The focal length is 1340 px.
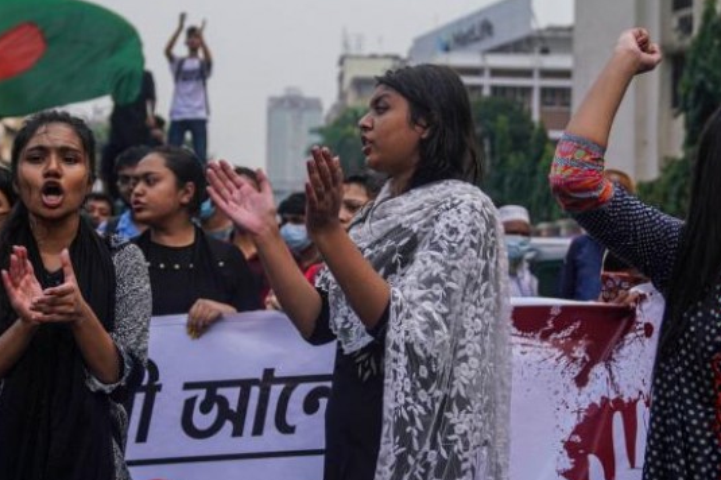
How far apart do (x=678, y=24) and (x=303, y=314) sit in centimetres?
4091

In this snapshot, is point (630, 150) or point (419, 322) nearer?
point (419, 322)

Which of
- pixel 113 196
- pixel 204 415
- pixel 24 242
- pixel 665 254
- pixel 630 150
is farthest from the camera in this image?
pixel 630 150

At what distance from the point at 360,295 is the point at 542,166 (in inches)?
2258

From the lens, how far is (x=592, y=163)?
2.83 metres

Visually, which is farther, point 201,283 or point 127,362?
point 201,283

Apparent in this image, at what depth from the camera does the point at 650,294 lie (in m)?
4.88

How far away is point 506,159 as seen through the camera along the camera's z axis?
6582cm

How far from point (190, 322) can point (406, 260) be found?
5.29 feet

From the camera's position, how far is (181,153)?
17.0 feet

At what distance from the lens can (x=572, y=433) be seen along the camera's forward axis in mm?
4857

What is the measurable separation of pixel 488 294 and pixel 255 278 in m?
2.13

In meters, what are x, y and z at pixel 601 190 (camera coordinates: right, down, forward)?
(0.51, -0.10, 2.84)

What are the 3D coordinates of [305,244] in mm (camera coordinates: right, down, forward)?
(-315, 27, 7611)

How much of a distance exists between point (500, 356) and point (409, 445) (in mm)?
374

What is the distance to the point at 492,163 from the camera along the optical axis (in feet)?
223

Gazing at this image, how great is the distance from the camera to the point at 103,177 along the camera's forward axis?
1164 cm

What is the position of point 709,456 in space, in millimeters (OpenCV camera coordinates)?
(671, 416, 2589)

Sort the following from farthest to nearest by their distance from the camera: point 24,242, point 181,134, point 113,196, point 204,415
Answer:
point 181,134
point 113,196
point 204,415
point 24,242

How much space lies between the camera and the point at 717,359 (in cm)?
261

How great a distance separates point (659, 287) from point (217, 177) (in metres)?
1.05

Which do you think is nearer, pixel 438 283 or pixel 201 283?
pixel 438 283

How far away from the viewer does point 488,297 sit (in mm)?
3278
